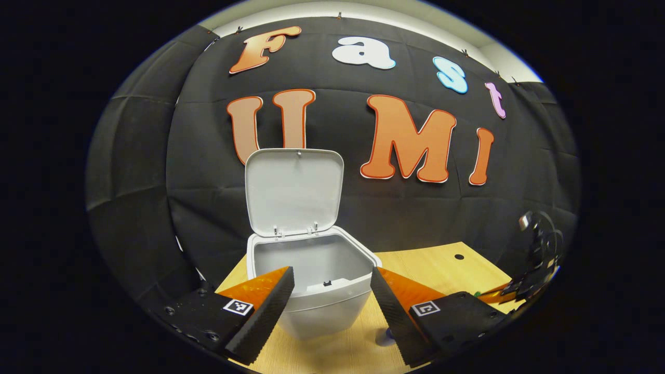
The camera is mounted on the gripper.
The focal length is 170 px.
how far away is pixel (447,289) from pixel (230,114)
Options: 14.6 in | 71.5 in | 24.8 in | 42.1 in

42.1 in

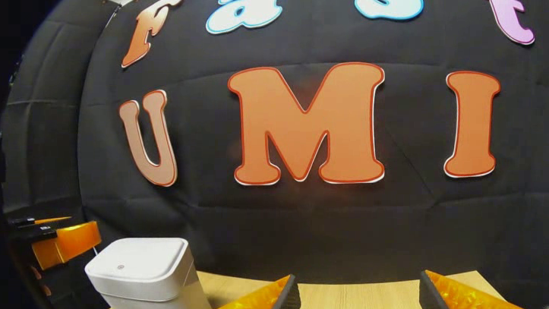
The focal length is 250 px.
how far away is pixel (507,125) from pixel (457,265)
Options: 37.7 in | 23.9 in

23.9 in

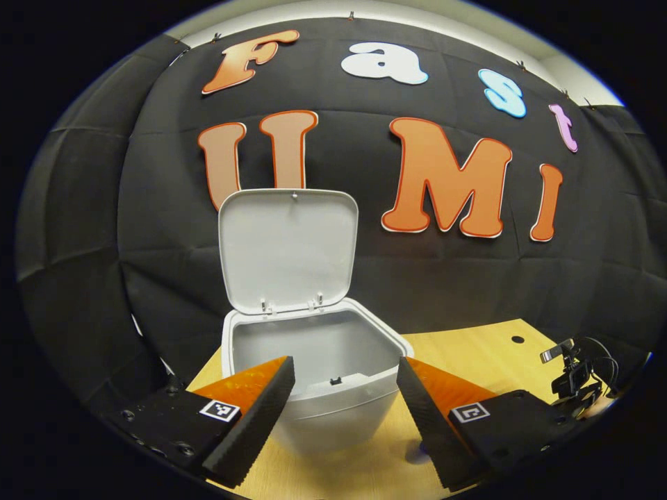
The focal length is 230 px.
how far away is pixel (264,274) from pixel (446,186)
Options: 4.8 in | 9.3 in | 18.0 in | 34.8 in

18.0 in

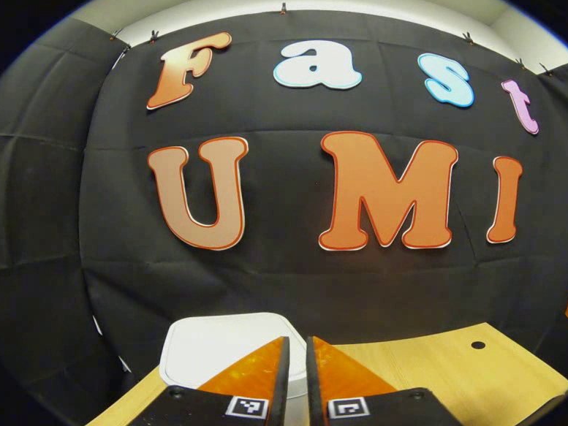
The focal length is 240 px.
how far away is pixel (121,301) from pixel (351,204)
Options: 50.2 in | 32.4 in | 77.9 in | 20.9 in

32.4 in

